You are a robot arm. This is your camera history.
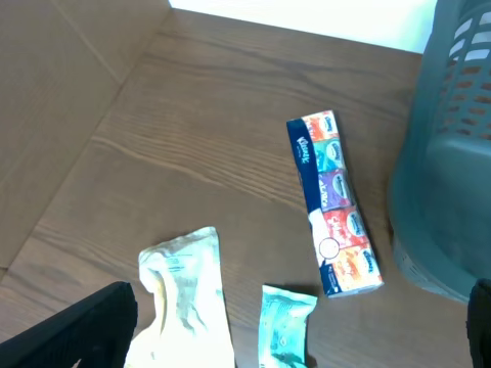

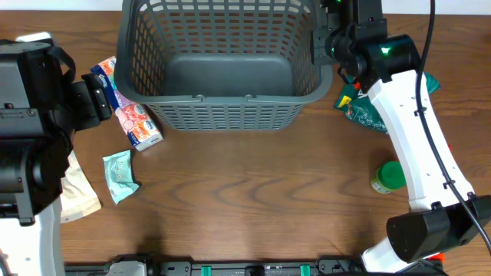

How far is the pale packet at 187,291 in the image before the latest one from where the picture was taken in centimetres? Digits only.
46.7
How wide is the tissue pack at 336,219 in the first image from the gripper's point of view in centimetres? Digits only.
6.5
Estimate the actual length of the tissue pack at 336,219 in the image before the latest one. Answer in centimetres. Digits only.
27.0
